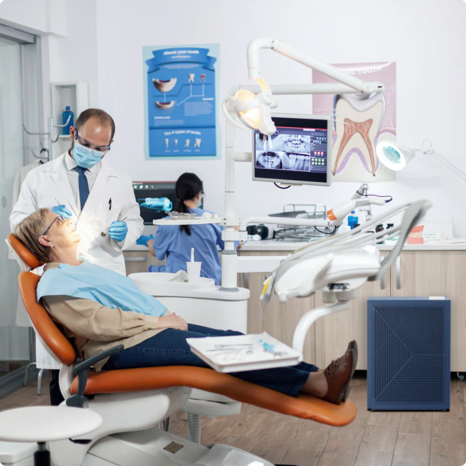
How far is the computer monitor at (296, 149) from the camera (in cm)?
255.1
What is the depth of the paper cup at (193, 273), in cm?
258.2
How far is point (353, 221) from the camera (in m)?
3.805
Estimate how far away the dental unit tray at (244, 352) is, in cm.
165.7
